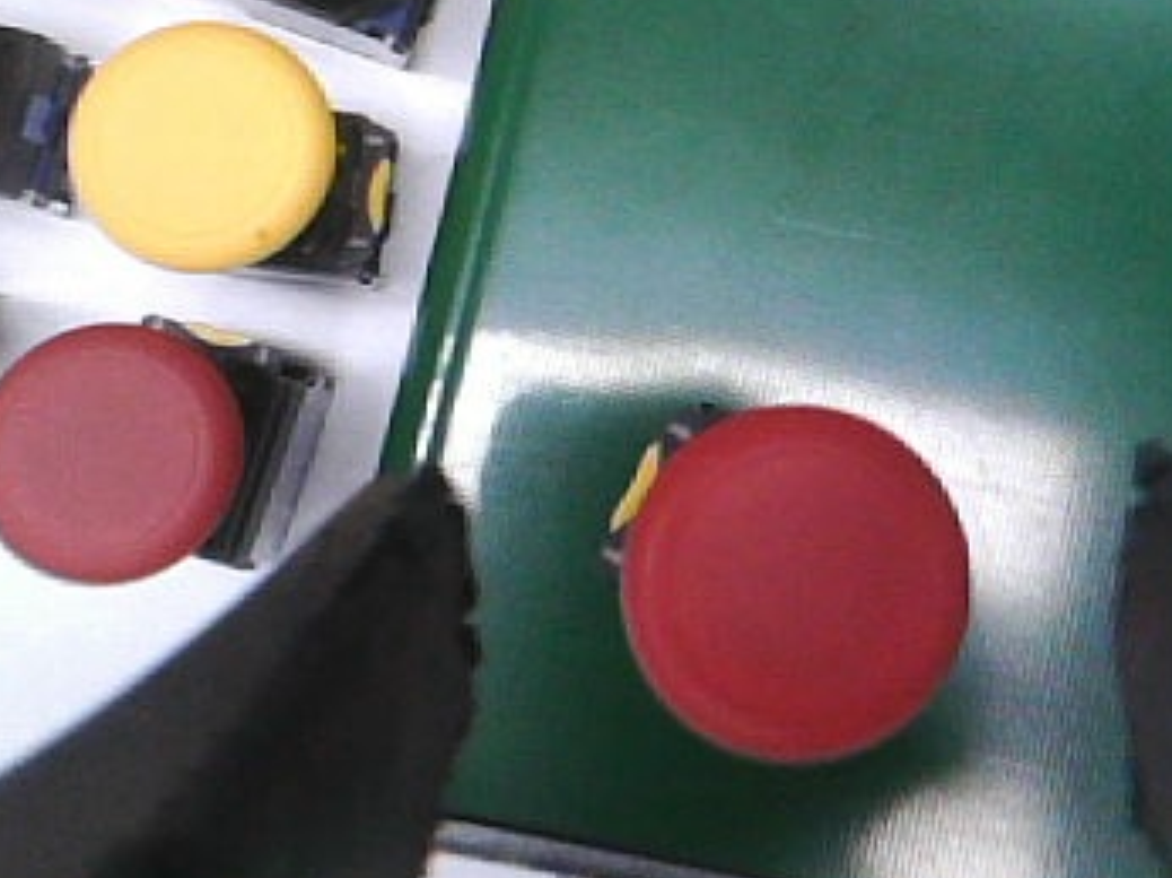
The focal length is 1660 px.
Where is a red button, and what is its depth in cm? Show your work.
Pixel: (797, 550)
Edge pixels: (796, 408), (796, 761)
Size in the image = 761 − 408 = 353 px
Actual size ≈ 3.5 cm
Distance from the camera = focal length × actual size / size in the image = 1660 × 3.5 / 353 = 16.5 cm
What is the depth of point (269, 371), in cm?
28.3
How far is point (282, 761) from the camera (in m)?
0.087
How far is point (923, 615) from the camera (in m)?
0.169
